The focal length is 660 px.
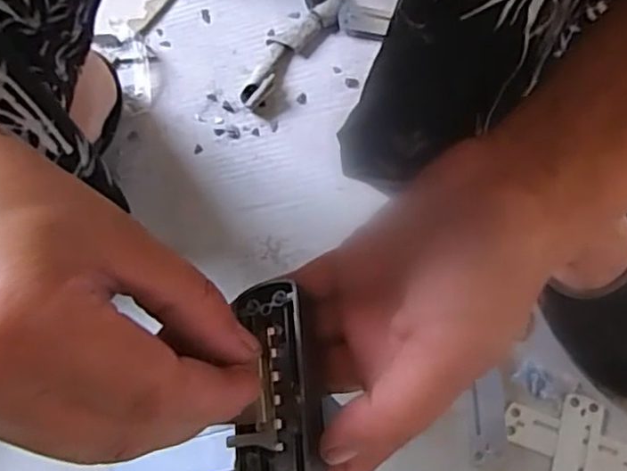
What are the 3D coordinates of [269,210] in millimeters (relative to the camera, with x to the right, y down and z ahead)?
(-35, -20, 522)

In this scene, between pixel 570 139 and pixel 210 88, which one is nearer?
pixel 570 139

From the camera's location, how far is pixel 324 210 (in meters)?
0.513

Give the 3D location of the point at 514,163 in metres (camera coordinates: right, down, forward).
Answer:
(0.065, -0.023, 0.215)

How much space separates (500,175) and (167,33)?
1.539ft

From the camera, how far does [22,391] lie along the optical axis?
178 mm

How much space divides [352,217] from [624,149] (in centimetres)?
30.7

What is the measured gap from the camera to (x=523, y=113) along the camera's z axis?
226 mm

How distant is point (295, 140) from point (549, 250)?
0.367 meters

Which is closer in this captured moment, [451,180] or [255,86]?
[451,180]

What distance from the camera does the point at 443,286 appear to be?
0.205m

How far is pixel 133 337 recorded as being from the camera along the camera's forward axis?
182mm

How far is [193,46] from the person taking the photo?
0.603 metres

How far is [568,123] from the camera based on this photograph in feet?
0.700

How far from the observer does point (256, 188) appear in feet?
1.749

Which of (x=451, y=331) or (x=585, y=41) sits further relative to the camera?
(x=585, y=41)

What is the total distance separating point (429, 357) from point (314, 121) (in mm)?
379

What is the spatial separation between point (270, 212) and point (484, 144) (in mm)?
307

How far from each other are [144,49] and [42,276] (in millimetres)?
461

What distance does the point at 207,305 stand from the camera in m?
0.217

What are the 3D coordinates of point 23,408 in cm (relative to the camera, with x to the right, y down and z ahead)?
(-8.1, 4.8, 18.3)

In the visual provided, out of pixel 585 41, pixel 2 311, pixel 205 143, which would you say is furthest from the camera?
pixel 205 143

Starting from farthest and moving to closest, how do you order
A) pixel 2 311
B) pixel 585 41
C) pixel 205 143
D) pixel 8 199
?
pixel 205 143
pixel 585 41
pixel 8 199
pixel 2 311
